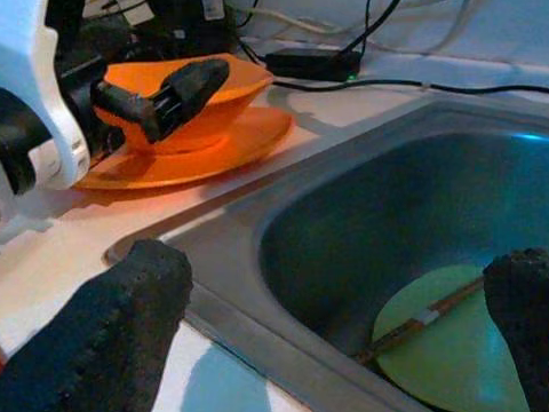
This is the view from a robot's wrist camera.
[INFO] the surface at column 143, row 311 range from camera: 3.1 inches
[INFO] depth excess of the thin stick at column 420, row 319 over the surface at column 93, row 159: 5.1 inches
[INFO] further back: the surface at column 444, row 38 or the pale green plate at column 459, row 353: the surface at column 444, row 38
